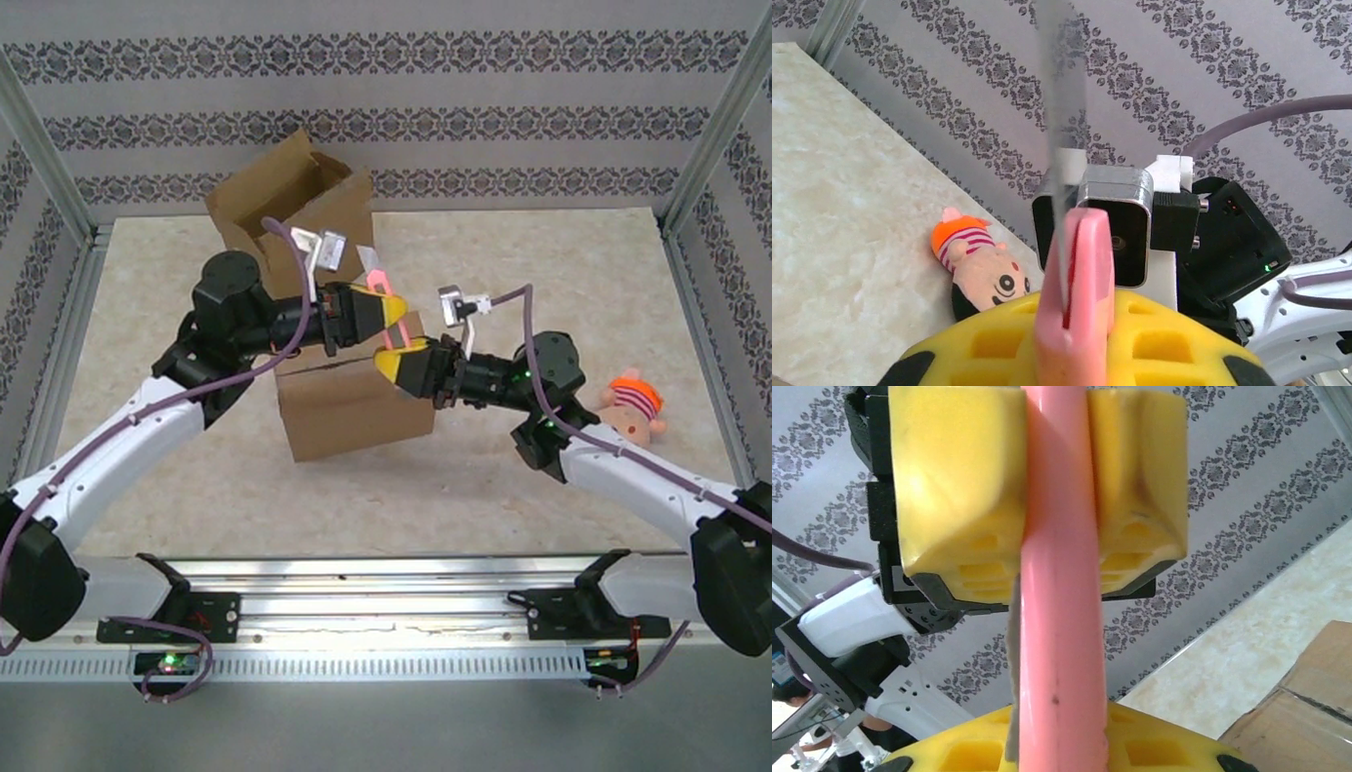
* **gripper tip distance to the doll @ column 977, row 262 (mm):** 435
